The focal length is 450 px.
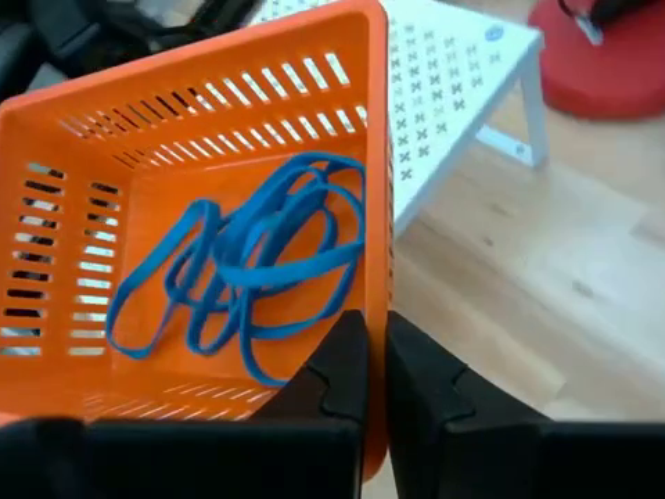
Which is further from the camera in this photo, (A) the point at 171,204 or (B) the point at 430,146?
(B) the point at 430,146

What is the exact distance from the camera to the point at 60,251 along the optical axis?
0.585 ft

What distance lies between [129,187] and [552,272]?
0.940 feet

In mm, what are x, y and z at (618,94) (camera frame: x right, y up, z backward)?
(205, 111, -323)

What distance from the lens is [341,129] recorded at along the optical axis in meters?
0.16

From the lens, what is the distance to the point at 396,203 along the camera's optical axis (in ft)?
0.82

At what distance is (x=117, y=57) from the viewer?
1.756ft

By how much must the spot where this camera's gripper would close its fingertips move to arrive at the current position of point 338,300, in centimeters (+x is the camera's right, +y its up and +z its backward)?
(-0.7, 0.2, -4.5)

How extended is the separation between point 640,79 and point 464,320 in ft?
0.70

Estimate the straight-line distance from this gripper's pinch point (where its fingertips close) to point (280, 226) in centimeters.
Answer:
6.3

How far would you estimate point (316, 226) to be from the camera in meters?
0.17

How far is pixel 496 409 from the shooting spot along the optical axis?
0.199 ft

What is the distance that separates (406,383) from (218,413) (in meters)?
0.08

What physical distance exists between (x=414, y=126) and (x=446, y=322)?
0.16m

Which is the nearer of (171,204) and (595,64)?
(171,204)

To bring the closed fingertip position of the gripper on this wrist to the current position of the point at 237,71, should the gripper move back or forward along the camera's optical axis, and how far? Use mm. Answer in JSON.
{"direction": "forward", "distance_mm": 29}

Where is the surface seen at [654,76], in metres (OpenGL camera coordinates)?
(0.225, 0.121, -0.315)

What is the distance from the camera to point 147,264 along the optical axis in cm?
18.2

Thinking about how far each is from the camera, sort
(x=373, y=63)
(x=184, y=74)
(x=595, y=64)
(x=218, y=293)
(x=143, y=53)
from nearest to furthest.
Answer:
(x=373, y=63)
(x=184, y=74)
(x=218, y=293)
(x=595, y=64)
(x=143, y=53)

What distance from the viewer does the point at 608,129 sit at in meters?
0.34

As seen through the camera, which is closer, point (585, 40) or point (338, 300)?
point (338, 300)

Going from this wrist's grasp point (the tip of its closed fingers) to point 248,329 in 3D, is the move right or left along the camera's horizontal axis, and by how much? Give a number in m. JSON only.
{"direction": "left", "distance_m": 0.039}

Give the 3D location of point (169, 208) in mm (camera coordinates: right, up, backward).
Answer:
(-70, 17, -192)

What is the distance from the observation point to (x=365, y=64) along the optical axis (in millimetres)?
130

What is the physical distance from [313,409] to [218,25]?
64.0 cm

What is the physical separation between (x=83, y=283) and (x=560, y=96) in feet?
1.15

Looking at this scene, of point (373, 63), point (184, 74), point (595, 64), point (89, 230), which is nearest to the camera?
point (373, 63)
